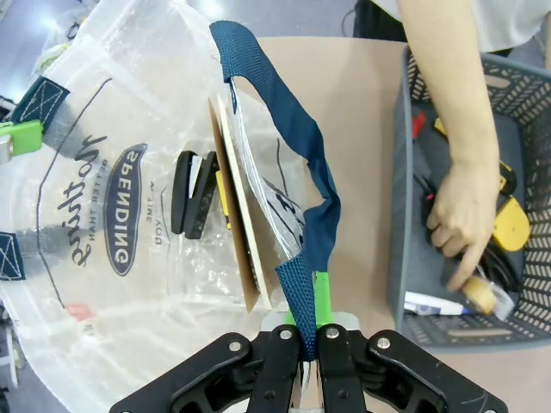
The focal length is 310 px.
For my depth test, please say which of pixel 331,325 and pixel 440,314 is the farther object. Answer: Pixel 440,314 lies farther out.
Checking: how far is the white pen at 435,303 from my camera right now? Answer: The camera is 34.4 cm from the white pen at 435,303.
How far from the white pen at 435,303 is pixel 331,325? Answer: Just about 30.2 cm.
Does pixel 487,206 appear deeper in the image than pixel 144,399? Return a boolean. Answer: True
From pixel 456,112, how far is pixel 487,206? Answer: Straight line: 10.9 cm.
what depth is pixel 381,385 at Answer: It's roughly 9.1 cm from the lens.
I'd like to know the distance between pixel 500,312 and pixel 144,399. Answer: The distance is about 41.9 cm.
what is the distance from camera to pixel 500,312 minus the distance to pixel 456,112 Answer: 5.7 cm farther.
